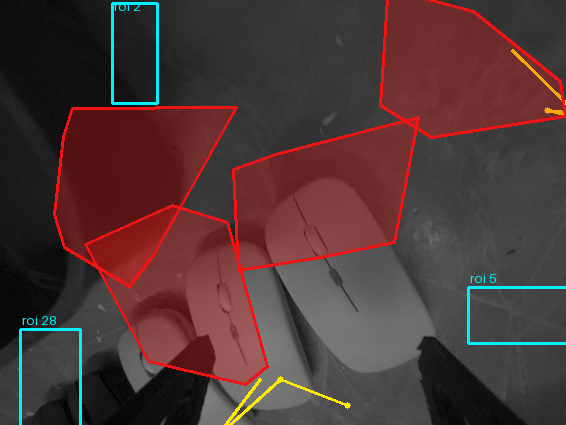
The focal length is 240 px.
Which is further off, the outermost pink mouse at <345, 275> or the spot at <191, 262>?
The spot at <191, 262>, it's more distant.
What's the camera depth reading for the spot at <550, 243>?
I'd estimate 11.0 centimetres.
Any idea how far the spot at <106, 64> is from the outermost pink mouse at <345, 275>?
I get 15.7 centimetres.
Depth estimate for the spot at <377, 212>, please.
It's roughly 12.7 centimetres from the lens.
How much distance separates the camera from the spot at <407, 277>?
About 11.2 centimetres from the camera.
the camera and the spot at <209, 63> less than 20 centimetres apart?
Yep
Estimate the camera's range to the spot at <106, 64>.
I'd estimate 13.2 centimetres.
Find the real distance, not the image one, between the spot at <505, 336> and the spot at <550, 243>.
Close to 5.6 centimetres.
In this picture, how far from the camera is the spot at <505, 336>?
That's 12.7 centimetres.
